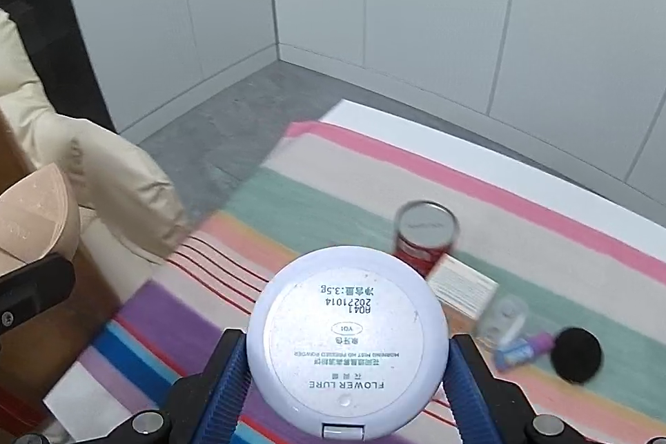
Q: After a left-right flip of the image, is the round white compact to the right or left of the black puff?
A: right
Q: Sorting the image centre and the black puff by x descending, which comes first, the centre or the object?
A: the object
Q: To blur out the part of the small carton near (462, 288) for privacy, which half of the image can stay sharp, right or left?
A: left
Q: A gripper starting at the camera moves straight at a fixed speed. Which of the round white compact or the black puff takes less time to reach?
A: the round white compact
Q: Suppose the picture is shown in a mirror. Does the small carton near (462, 288) then appear on the right?
A: no
